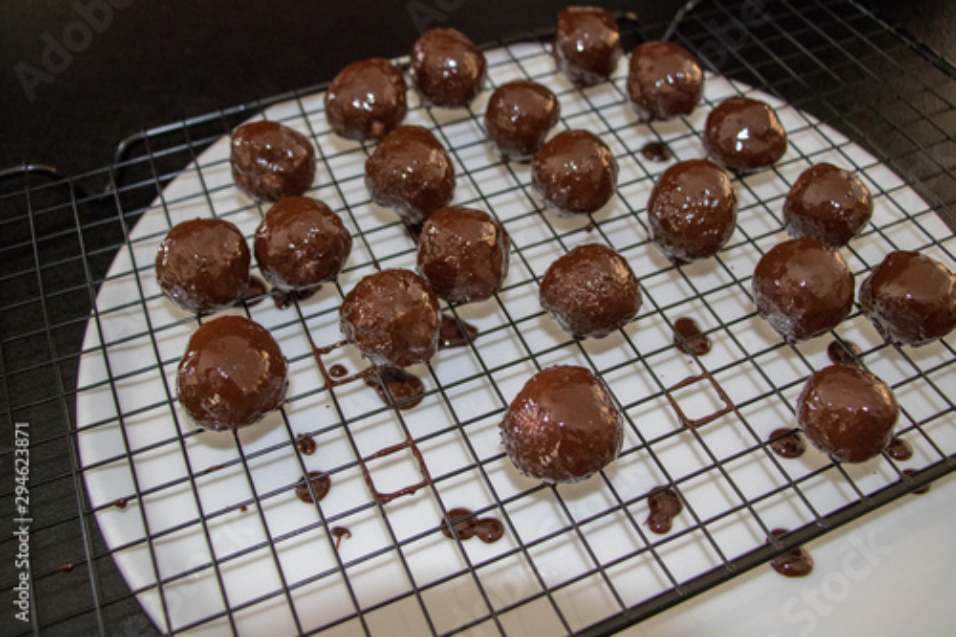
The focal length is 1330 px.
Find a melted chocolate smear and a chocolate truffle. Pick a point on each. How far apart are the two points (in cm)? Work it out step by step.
Melted chocolate smear: pixel (473, 527), depth ≈ 35.4 cm
Chocolate truffle: pixel (563, 425), depth ≈ 34.4 cm
Difference across the image ≈ 3.6 cm
Depth difference = 35.4 - 34.4 = 1.0 cm
Straight-line distance = sqrt(difference across the image^2 + depth difference^2) = sqrt(3.6^2 + 1.0^2) = 3.7 cm
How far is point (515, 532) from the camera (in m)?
0.343
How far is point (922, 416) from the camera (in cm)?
37.3
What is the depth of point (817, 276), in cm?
37.5
